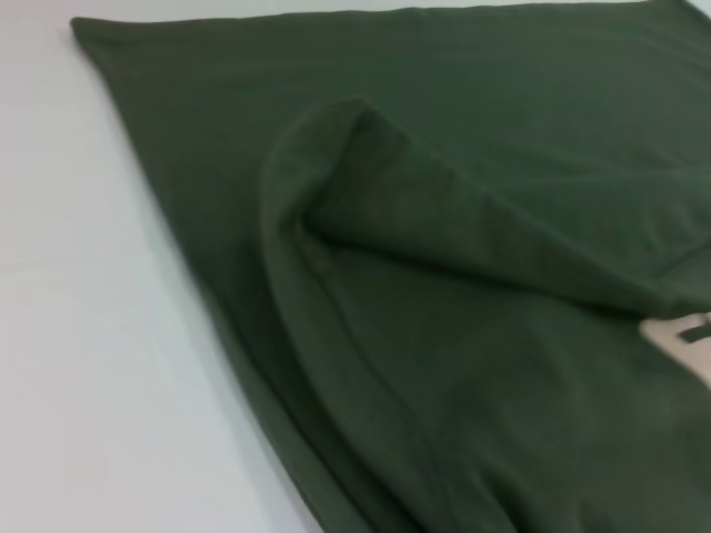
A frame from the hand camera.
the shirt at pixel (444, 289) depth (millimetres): 298
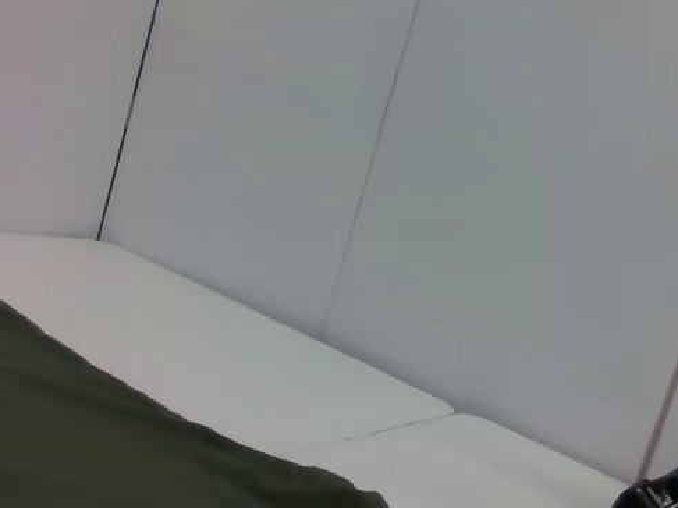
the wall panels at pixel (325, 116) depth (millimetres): 955
